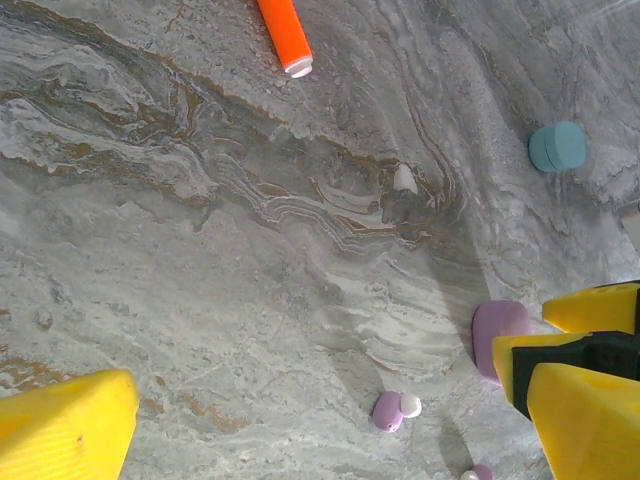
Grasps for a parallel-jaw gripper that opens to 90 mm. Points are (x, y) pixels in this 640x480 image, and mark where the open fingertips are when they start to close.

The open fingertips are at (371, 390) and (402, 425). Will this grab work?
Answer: Yes

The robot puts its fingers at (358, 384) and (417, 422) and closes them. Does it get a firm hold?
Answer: Yes

